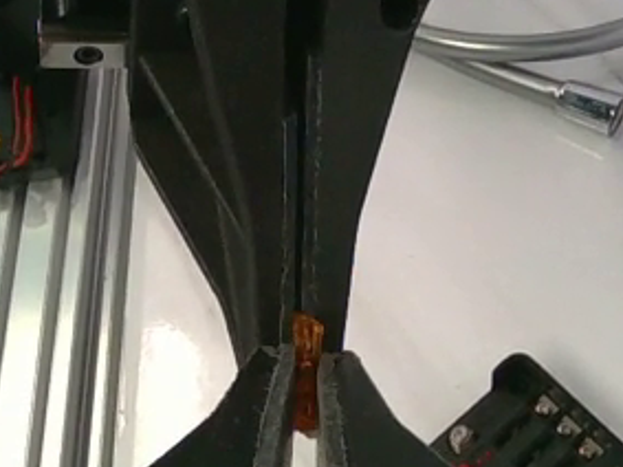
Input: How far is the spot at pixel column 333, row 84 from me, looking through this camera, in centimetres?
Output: 14.4 cm
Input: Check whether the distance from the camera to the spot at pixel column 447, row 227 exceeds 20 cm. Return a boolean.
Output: true
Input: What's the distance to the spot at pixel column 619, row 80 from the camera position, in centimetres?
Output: 46.1 cm
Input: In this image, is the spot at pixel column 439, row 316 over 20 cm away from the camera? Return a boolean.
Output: true
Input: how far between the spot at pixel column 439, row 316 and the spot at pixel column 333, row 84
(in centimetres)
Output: 28.2 cm
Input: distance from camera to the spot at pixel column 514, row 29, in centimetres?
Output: 49.7 cm
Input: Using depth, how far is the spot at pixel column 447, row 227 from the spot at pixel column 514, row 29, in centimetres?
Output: 13.7 cm
